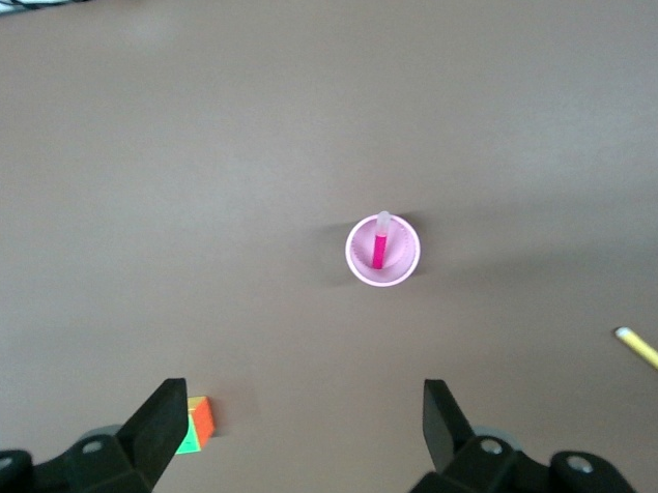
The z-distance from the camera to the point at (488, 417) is six hundred eight millimetres.
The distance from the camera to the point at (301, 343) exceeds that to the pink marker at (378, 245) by ninety-seven millimetres.
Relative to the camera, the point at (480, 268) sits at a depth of five hundred eighty-four millimetres.
